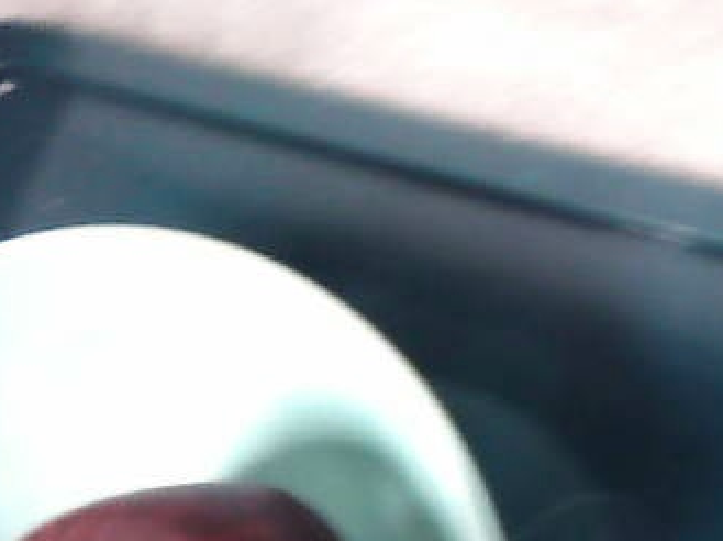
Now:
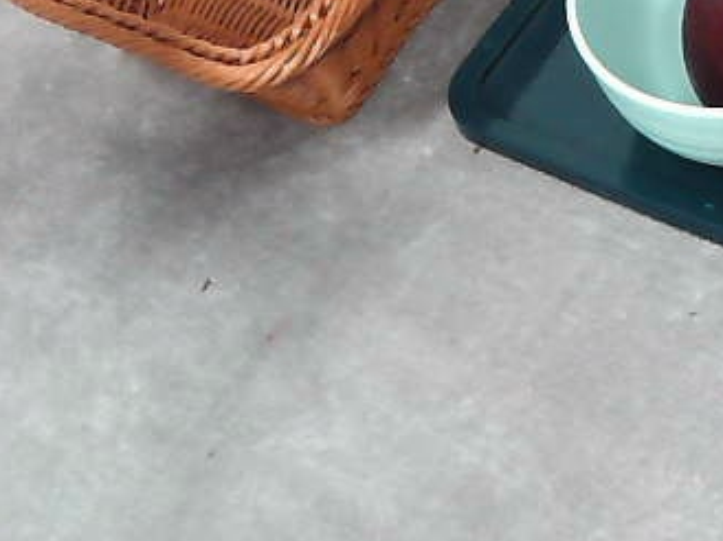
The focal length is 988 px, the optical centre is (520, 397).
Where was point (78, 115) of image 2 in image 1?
out of view
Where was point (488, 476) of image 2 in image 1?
out of view
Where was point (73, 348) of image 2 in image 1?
out of view
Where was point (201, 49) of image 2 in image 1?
out of view
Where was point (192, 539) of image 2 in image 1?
out of view
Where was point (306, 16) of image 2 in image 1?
out of view
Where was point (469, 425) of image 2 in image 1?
out of view
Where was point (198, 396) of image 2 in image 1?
out of view
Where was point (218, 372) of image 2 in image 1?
out of view
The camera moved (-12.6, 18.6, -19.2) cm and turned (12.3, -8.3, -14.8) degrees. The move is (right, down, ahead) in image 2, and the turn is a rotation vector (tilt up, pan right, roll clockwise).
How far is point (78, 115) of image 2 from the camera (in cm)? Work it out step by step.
Match in image 1: out of view, so can't triangulate
Estimated depth ≈ 47.5 cm
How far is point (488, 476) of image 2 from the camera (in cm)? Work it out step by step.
Match in image 1: out of view, so can't triangulate
Estimated depth ≈ 33.0 cm
